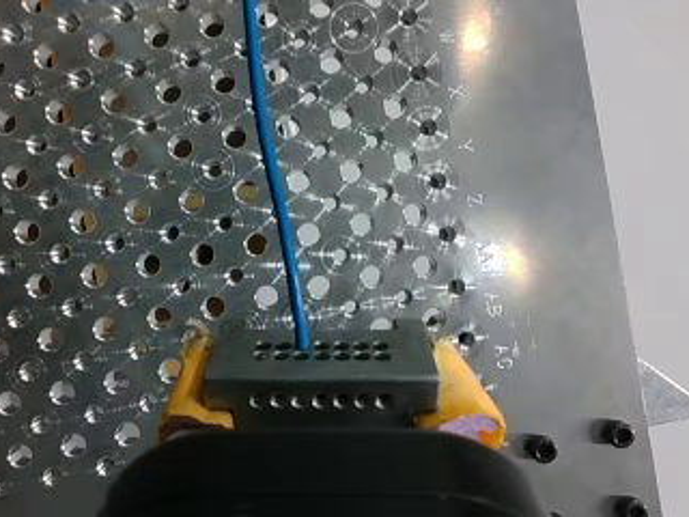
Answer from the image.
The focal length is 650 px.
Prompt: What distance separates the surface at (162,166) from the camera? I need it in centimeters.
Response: 23.4

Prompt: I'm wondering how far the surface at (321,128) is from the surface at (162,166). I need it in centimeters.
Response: 6.0

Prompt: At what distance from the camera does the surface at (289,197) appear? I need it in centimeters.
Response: 23.7

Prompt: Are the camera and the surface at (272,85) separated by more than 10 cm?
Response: yes

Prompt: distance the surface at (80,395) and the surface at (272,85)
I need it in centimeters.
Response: 13.3

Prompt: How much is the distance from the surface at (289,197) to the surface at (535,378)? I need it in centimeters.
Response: 11.4

